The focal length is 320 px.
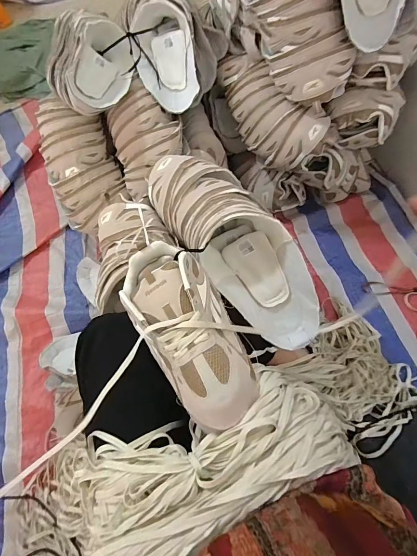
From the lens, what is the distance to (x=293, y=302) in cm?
56.7

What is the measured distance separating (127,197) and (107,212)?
6.18 inches

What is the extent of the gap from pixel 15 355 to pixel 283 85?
87.8 centimetres

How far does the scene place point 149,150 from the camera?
67.7 cm

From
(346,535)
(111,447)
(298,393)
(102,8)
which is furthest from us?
(102,8)

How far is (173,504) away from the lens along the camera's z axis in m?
0.364

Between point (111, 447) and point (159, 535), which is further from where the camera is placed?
point (111, 447)

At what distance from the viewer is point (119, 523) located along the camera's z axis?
0.374 meters

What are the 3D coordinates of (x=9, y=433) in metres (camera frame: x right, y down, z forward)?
(-0.445, 0.343, 0.716)

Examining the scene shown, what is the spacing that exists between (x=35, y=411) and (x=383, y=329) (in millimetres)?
830

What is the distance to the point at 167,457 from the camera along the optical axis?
38.7 centimetres

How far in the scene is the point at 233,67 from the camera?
0.744 meters

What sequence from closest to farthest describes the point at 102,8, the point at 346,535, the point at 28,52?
the point at 346,535 → the point at 28,52 → the point at 102,8

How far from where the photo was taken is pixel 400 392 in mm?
722

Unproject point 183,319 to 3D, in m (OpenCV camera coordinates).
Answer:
(-0.034, 0.052, 0.420)

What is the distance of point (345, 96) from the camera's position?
66.8 cm

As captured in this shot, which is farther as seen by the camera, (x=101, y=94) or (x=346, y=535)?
(x=101, y=94)

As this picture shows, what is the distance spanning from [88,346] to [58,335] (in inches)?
15.65

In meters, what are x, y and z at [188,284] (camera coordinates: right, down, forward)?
(-0.028, 0.007, 0.426)

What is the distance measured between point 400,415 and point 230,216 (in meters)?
0.560

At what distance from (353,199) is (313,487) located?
783 millimetres

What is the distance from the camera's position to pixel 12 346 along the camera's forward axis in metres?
0.779

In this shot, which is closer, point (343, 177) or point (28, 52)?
point (343, 177)
